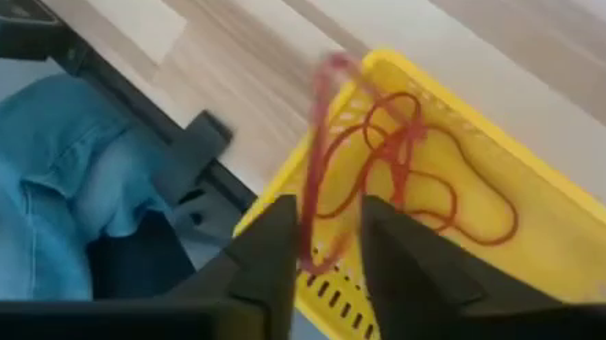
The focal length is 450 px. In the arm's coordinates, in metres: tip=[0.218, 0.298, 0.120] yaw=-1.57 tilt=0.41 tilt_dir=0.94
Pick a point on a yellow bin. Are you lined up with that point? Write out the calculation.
Yellow bin: at (576, 252)
Spot straight below the gripper: (391, 141)
Gap right in the image ~ 0.088 m
Gap up in the image ~ -0.049 m
Image right, in the arm's axes = (cos(yaw), sin(yaw)) = (cos(-1.57), sin(-1.57)) = (0.001, -1.000)
Image up, in the arm's axes = (-sin(yaw), cos(yaw)) = (1.000, 0.001)
Move = gap right * image right + gap up * image up = 0.088 * (0.001, -1.000) + (-0.049) * (1.000, 0.001) = (-0.049, -0.088) m
New position = tip + move = (0.218, 0.298) + (-0.049, -0.088) = (0.169, 0.210) m
Length of the move = sqrt((-0.049)**2 + (-0.088)**2) = 0.101 m
Lined up (within 0.02 m)? 0.101 >= 0.02, so no
